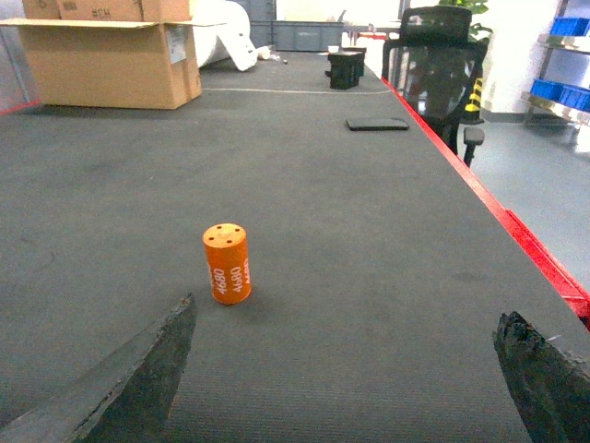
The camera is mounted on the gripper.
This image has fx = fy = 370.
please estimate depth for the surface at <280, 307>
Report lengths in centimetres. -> 41.3 centimetres
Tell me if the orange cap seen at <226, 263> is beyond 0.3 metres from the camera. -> Yes
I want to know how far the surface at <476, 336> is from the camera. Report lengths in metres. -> 0.384 metres
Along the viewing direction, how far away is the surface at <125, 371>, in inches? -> 2.8 inches
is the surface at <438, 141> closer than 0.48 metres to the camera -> No
